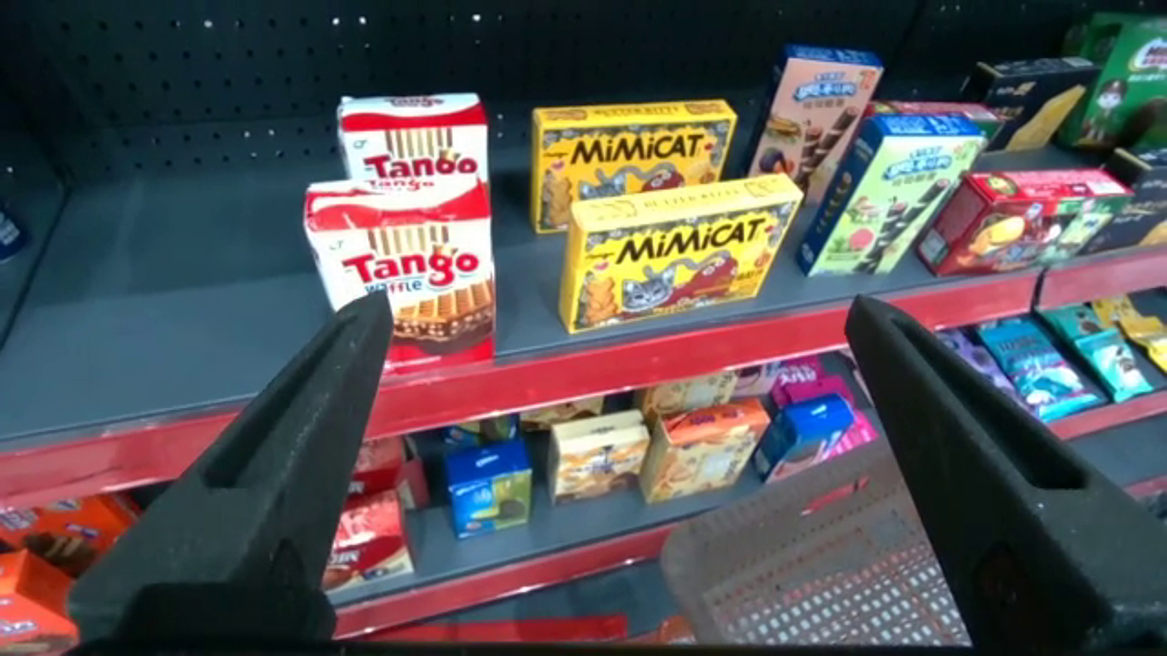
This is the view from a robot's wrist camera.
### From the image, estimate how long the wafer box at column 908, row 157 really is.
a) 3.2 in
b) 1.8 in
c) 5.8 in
c) 5.8 in

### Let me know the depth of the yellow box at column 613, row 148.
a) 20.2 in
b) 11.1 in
a) 20.2 in

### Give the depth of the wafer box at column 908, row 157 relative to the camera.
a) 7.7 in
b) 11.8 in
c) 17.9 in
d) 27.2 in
c) 17.9 in

